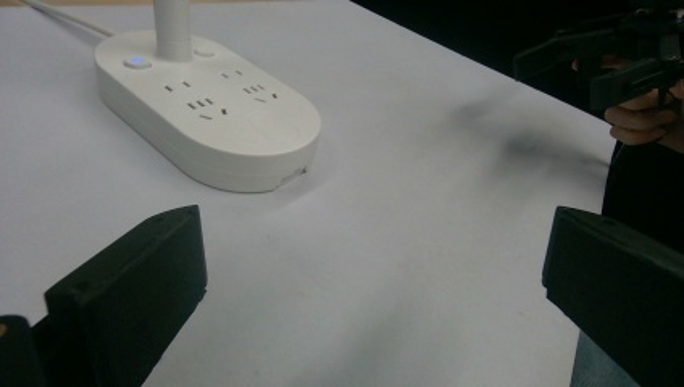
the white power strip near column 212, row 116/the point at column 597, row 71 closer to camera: the white power strip near column 212, row 116
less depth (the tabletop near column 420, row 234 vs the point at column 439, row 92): the tabletop near column 420, row 234
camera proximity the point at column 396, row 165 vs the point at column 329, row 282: the point at column 329, row 282
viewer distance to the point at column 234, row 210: 204 millimetres
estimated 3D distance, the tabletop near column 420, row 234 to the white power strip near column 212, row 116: 151 millimetres
